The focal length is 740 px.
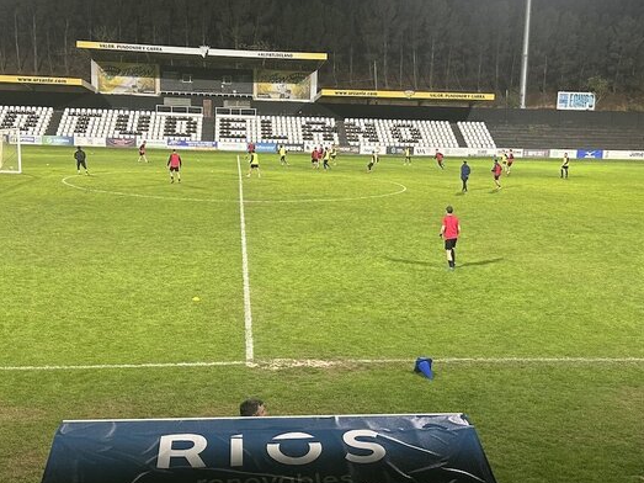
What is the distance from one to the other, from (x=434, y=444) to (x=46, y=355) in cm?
880

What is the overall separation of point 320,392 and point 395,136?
66507mm

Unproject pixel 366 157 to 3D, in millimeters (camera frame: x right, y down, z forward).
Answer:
(4028, -7643, 66862)

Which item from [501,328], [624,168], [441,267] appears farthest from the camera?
[624,168]

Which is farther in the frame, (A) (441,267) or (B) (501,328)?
(A) (441,267)

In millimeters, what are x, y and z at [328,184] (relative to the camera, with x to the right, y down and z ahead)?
(336, -3021, 39046)

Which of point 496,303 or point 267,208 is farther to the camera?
point 267,208

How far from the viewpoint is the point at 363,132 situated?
75.8m

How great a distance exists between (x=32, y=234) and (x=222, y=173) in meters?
22.9

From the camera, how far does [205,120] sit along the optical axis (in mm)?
76307

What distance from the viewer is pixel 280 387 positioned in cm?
1038

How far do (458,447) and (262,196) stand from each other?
94.0 feet

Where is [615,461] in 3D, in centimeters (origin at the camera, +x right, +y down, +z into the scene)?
(328, 246, 816)

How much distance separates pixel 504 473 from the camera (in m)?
7.72

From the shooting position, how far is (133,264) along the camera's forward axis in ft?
59.1

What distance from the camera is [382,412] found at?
374 inches

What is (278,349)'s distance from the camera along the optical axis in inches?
475

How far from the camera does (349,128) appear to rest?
76218mm

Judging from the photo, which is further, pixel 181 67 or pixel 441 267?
pixel 181 67

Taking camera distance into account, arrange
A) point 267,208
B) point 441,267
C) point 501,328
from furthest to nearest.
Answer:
point 267,208
point 441,267
point 501,328

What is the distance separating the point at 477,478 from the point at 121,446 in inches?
76.5

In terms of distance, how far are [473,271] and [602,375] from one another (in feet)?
23.7

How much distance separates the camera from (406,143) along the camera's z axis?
73.0 metres
